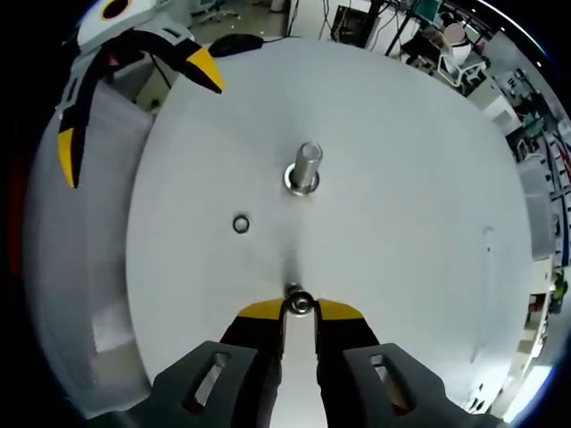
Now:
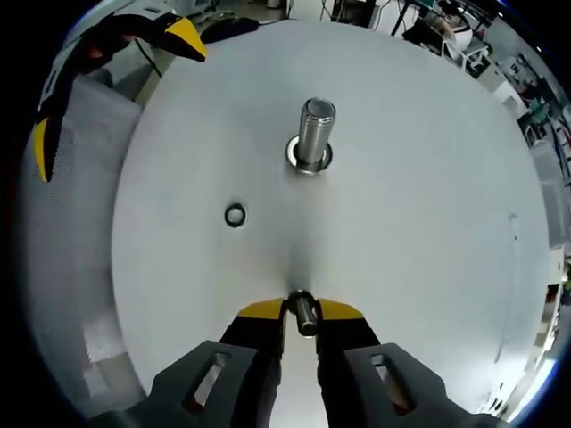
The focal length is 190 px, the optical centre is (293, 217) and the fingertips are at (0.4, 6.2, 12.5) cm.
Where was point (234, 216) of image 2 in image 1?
[240, 224]
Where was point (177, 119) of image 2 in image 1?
[188, 134]
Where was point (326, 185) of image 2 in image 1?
[317, 203]
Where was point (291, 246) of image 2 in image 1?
[285, 251]
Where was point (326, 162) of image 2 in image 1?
[314, 186]
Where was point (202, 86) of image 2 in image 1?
[211, 105]
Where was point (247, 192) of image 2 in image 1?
[249, 205]
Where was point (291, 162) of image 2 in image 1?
[286, 185]
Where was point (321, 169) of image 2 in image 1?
[310, 192]
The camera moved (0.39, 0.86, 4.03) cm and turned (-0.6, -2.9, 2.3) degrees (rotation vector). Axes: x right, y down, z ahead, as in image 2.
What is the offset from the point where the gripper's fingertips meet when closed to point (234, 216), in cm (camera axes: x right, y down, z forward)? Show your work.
In image 1: (240, 224)
Lens distortion: small
Without the rotation = (240, 224) rotated by (0.6, 2.9, -2.3) degrees = (251, 224)
Shift in x = 251 - 234 = 17 px
Pixels from centre = 251 - 293 = -42 px
Depth = (focal length * move right - pixels from centre * move ahead) / shift = (190 * 0.39 - (-42) * 4.03) / 17 = (74.1 - (-169.26)) / 17 = 243.36 / 17 = 14.3 cm
Right of the camera ~ -4.6 cm
Down from the camera ~ -0.1 cm
Offset = (right, down, depth) - fingertips = (-4.6, -0.1, 14.3) - (0.4, 6.2, 12.5) = (-5.0, -6.3, 1.8) cm
Between the fingers? no
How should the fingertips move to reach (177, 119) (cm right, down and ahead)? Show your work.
In image 1: (188, 134)
Lens distortion: too large to triangulate
Depth by eye ~ 16.5 cm
Right of the camera ~ -13.3 cm
Down from the camera ~ -11.3 cm
Offset = (right, down, depth) - fingertips = (-13.3, -11.3, 16.5) - (0.4, 6.2, 12.5) = (-13.7, -17.5, 4.0) cm
Between the fingers? no
